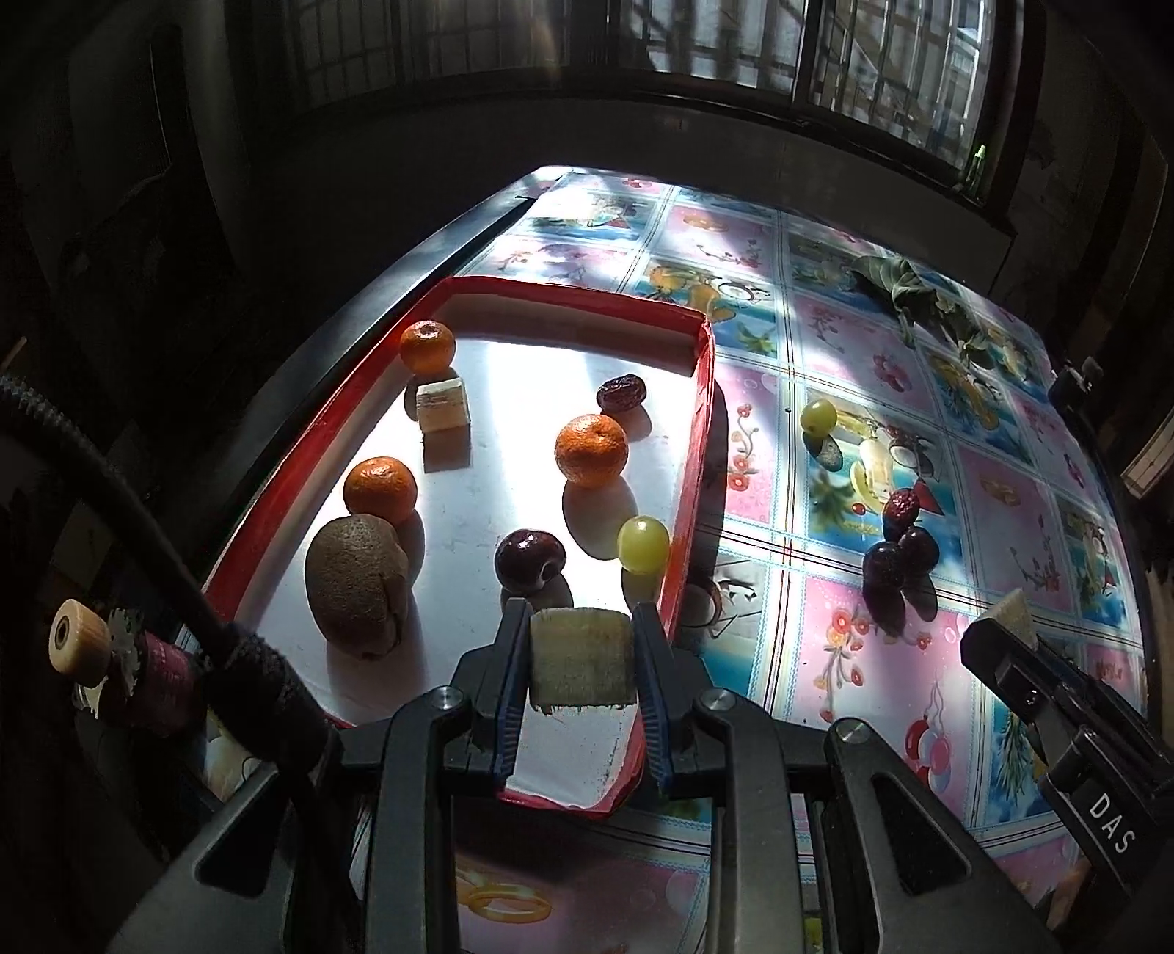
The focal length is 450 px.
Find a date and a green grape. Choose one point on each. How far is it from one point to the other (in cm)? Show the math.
Date: at (617, 395), depth ≈ 24.9 cm
Green grape: at (642, 541), depth ≈ 19.2 cm
Gap in the image plane ≈ 7.6 cm
Depth gap = 24.9 - 19.2 = 5.7 cm
Total distance = sqrt(gap in the image plane^2 + depth gap^2) = sqrt(7.6^2 + 5.7^2) = 9.5 cm
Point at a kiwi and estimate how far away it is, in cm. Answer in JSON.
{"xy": [356, 561], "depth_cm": 15.9}
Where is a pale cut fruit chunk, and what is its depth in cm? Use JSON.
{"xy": [580, 650], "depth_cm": 10.3}
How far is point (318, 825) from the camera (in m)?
0.048
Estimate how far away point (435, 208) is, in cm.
121.6
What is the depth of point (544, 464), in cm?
23.8
